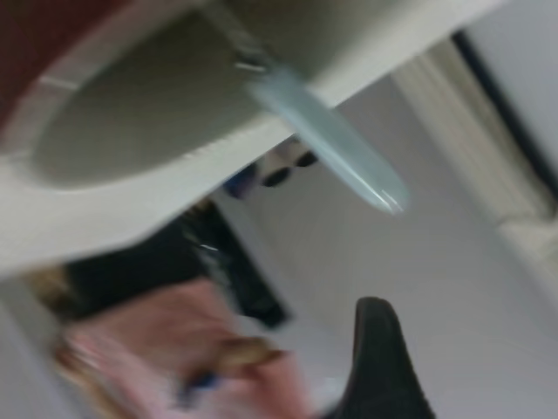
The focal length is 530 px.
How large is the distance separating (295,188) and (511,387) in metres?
0.715

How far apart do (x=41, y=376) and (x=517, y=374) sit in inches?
51.13

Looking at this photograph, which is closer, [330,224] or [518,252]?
[518,252]

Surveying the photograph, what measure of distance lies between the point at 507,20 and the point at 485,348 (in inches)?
31.96

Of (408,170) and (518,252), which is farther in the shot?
(408,170)

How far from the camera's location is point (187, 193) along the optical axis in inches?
21.83

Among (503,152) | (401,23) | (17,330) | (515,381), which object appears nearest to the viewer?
(401,23)

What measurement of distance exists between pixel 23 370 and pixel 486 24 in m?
1.511

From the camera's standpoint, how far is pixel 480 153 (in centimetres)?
107.4

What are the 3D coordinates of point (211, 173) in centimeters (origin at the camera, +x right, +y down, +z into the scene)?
(-7.4, -4.3, 53.4)

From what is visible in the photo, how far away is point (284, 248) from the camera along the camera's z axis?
4.616 feet

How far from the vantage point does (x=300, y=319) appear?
1.407m

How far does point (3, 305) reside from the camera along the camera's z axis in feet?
5.175

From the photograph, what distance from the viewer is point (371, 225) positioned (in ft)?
4.450

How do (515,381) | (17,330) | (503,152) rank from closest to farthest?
1. (503,152)
2. (515,381)
3. (17,330)

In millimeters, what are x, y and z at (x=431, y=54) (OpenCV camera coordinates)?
(291, -322, 1073)

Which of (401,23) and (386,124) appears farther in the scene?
(386,124)

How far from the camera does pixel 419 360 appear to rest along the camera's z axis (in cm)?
134.4

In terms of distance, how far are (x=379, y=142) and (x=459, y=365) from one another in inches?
22.98

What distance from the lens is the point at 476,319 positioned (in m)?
1.310

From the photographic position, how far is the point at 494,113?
41.59 inches

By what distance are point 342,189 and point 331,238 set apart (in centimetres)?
12.9

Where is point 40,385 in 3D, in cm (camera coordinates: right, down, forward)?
(-71.2, 49.5, 157.2)
